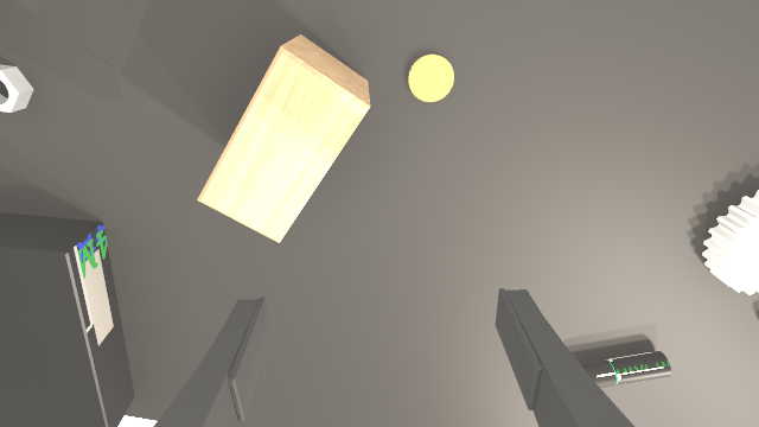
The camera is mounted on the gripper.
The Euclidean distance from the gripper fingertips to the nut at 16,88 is 16.2 cm.
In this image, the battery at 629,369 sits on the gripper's right.
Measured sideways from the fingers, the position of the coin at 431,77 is 2.1 cm to the right.
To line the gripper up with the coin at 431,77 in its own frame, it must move 5.5 cm up.
